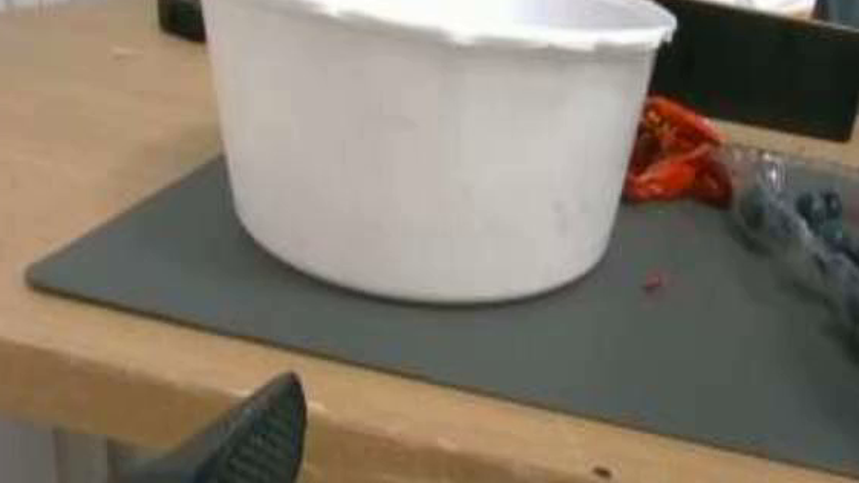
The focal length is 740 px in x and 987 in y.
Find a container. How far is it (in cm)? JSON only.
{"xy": [427, 105], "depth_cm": 26.8}
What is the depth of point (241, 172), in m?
0.318
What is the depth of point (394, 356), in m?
0.276
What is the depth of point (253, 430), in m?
0.094
